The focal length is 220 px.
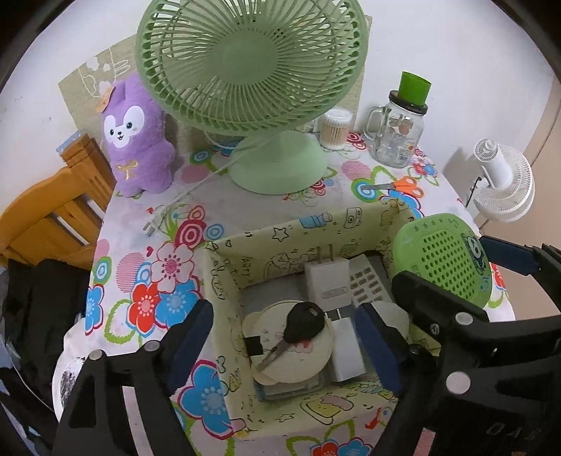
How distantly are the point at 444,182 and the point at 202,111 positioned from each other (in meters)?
0.459

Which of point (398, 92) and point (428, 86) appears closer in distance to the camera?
point (428, 86)

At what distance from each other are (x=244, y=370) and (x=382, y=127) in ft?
1.340

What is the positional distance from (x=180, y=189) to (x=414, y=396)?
0.389 metres

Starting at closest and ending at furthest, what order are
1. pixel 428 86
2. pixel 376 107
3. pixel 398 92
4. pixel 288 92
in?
pixel 288 92
pixel 428 86
pixel 398 92
pixel 376 107

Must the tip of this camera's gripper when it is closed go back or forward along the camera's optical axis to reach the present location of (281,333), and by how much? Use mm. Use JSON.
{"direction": "forward", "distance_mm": 41}

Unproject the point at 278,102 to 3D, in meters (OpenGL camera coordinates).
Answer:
(-0.004, 0.130, -0.166)

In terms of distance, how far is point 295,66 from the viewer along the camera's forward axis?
0.130 metres

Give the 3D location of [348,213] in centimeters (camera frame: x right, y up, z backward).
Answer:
(5.7, 2.7, -17.7)

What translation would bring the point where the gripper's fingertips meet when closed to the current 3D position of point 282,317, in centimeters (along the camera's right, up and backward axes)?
(0.0, -2.7, -4.8)

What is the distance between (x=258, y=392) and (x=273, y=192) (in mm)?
265

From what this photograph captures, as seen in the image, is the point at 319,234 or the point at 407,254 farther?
the point at 319,234

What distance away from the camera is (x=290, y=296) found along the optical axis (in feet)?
0.759

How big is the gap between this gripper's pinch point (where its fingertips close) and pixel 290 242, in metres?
0.062

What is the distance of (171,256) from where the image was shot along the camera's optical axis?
269mm

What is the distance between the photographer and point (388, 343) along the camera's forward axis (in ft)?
0.234

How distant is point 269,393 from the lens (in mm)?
157

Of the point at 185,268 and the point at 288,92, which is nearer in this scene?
the point at 288,92

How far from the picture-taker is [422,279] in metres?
0.080

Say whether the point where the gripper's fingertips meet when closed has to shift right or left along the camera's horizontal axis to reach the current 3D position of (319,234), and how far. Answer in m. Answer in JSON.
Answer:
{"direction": "right", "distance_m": 0.032}

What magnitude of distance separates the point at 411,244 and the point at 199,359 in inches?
9.04

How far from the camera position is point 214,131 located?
0.215m

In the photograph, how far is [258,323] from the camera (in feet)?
0.591

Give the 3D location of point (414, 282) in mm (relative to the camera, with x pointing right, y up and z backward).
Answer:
(59, -16, -81)

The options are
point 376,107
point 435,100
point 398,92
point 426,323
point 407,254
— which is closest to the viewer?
point 426,323

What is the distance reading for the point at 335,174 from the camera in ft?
1.128

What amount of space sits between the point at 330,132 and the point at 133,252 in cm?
39.2
